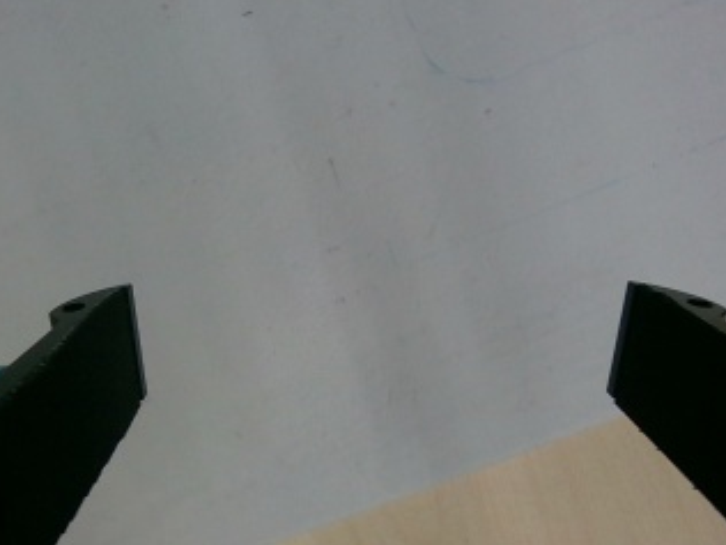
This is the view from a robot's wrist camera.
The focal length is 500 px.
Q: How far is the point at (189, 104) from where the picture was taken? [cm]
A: 24.6 centimetres
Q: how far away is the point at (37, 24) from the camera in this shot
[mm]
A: 236 millimetres
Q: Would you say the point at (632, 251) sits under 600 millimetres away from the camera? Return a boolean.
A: true
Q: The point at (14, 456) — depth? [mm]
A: 59 millimetres
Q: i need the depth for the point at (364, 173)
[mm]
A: 257 millimetres
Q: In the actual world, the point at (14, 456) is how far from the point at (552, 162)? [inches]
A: 10.3 inches
